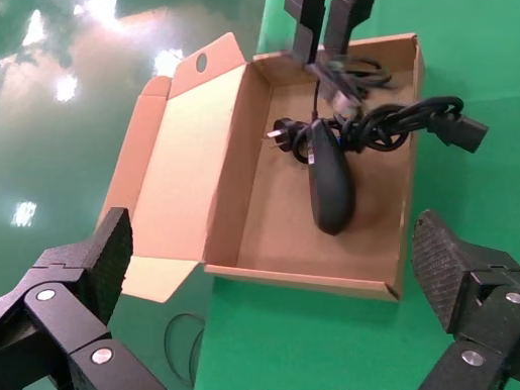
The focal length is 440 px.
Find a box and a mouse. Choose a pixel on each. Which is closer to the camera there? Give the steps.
Box: pixel (250, 169), depth ~ 47.7 cm
Mouse: pixel (329, 181), depth ~ 37.0 cm
Comparison: 37.0 < 47.7
Closer to the camera: mouse
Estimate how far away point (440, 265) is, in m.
0.13
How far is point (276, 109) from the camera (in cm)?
49.6
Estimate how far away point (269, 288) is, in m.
0.41
